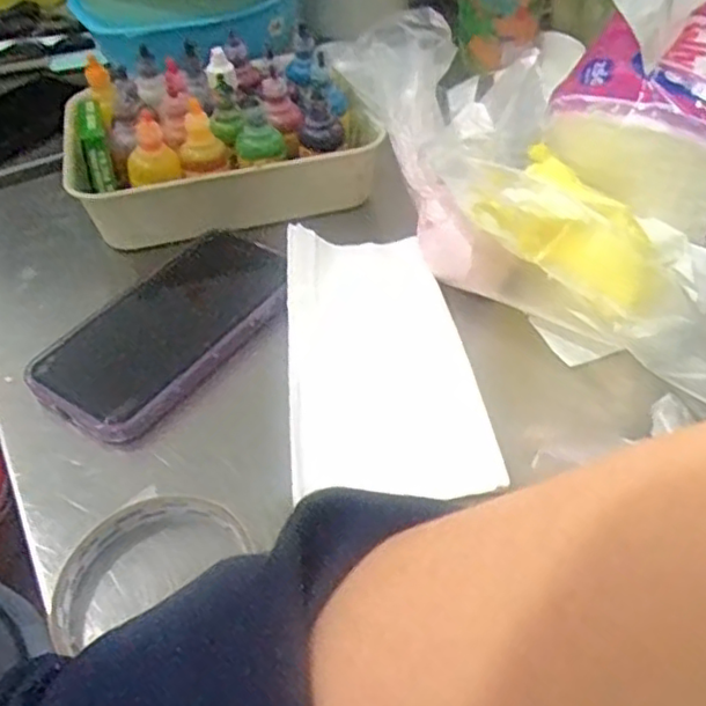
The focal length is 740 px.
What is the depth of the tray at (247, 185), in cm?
49.3
